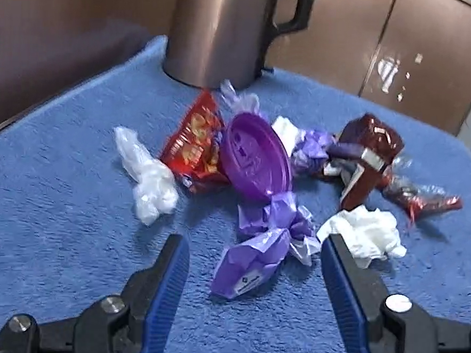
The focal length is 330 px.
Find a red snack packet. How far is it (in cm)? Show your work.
Location: (196, 143)
Opposite edges: (190, 106), (194, 191)
Apparent size = sqrt((194 - 190)^2 + (191 - 106)^2) = 85 px
Real size: about 7.4 cm
Distance from the camera = focal length * real size / apparent size = 330 * 7.4 / 85 = 28.7 cm
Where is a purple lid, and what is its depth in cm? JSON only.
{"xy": [254, 162], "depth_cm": 29.8}
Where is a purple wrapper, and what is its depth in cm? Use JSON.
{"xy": [254, 263], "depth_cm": 19.8}
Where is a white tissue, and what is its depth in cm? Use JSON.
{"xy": [367, 235], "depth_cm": 25.4}
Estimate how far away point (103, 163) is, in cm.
28.4
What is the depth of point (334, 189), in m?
0.330
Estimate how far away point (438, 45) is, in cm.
103.9
